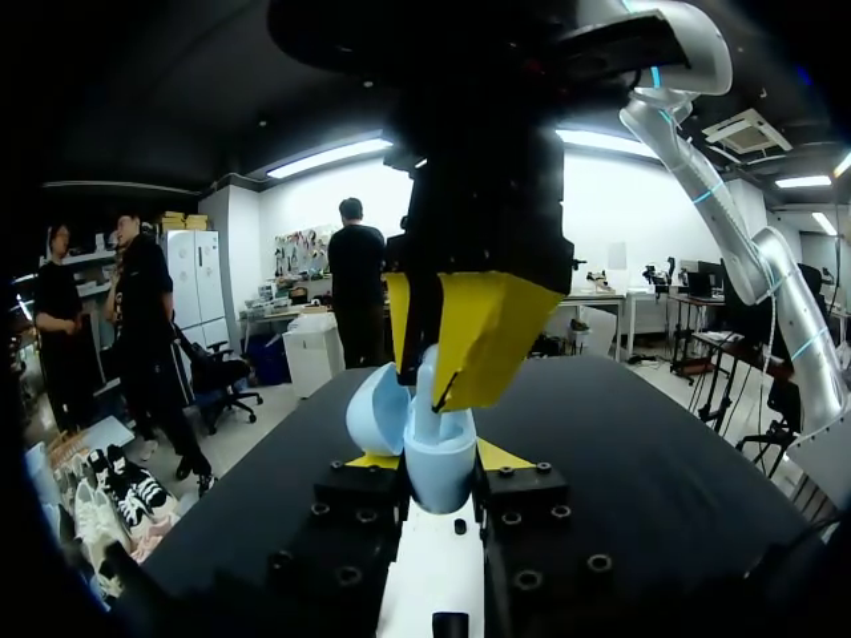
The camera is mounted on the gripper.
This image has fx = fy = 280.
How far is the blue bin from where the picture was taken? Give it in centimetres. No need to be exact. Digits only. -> 258
